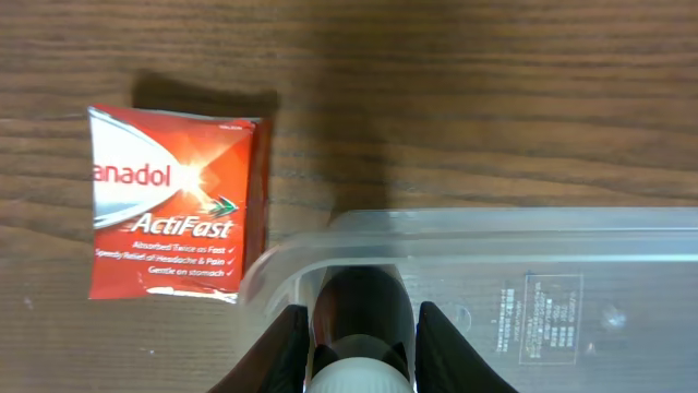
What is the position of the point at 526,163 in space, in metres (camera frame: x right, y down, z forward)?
(0.086, -0.017, 0.174)

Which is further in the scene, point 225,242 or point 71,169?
point 71,169

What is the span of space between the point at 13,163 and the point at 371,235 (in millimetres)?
186

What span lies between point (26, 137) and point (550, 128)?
26.1cm

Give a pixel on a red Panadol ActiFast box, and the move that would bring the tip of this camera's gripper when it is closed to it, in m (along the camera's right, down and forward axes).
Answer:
(175, 202), offset (-0.071, -0.032, 0.048)

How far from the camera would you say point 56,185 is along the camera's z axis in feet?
0.59

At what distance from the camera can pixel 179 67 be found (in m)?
0.17

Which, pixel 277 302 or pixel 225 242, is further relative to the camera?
pixel 277 302

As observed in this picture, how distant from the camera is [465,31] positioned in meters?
0.17

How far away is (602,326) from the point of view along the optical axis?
7.27 inches

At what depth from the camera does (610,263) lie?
0.18 metres

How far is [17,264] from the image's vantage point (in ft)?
0.61

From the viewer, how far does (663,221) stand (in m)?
0.18

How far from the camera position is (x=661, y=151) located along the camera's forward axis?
0.566 feet

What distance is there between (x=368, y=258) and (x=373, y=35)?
0.11m

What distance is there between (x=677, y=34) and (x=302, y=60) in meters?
0.18

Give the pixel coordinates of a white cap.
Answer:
(360,378)

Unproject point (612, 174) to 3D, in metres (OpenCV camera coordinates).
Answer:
(0.130, -0.011, 0.174)
